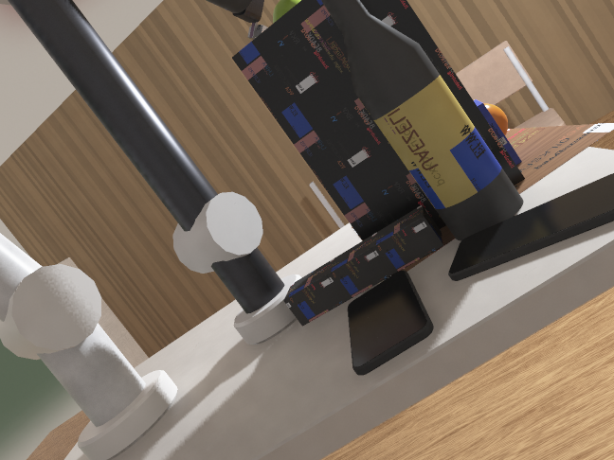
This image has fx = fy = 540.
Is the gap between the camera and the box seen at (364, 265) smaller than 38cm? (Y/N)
N.
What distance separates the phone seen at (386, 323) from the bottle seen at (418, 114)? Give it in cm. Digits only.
19.5
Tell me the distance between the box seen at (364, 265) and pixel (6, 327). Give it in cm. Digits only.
43.5
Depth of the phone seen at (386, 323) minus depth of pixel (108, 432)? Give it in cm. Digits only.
-16.1
